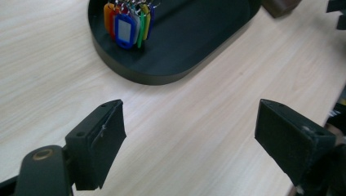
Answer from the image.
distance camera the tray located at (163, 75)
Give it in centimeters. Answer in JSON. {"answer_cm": 20.0}
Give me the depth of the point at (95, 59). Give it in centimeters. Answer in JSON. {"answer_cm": 21.2}
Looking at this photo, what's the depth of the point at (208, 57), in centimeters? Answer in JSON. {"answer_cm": 25.7}
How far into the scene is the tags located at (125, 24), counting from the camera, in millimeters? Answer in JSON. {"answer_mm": 194}
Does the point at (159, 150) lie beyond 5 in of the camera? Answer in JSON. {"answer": true}
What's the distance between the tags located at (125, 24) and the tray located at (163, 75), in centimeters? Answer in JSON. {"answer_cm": 6.9}
